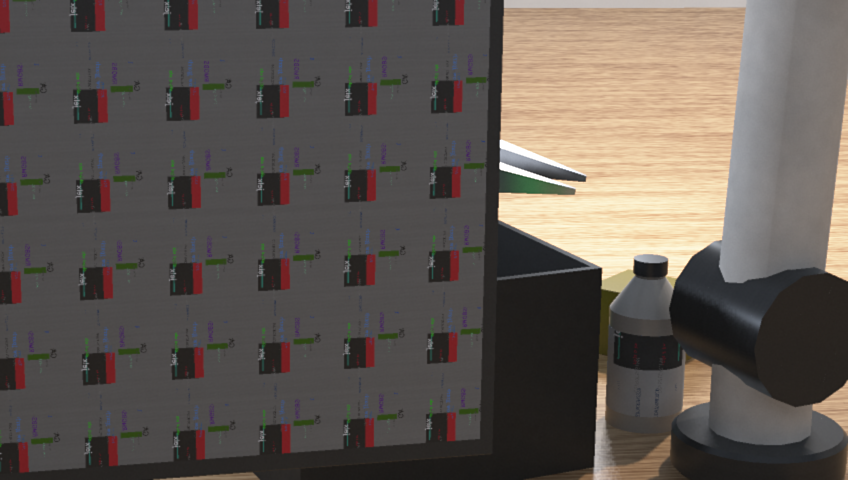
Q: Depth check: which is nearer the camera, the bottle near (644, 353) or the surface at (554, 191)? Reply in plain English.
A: The bottle near (644, 353) is closest.
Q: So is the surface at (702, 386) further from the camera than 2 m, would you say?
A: No
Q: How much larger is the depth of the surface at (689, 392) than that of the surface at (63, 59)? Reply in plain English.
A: The surface at (689, 392) is farther by 0.60 m.
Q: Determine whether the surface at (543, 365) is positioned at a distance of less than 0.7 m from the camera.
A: No
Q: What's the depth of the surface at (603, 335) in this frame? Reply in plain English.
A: Looks like 1.75 m.
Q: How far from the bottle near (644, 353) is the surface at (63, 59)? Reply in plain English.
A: approx 0.66 m
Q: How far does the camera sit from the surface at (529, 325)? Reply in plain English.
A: About 1.41 m.
